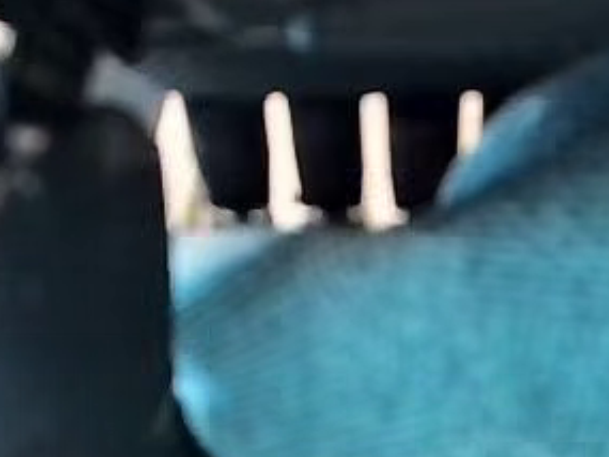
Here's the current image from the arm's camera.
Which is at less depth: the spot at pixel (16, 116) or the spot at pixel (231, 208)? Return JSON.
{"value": "spot at pixel (16, 116)"}
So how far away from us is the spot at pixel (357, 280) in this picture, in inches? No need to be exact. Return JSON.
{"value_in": 3}
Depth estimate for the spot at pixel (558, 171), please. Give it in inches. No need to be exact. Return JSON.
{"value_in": 3}
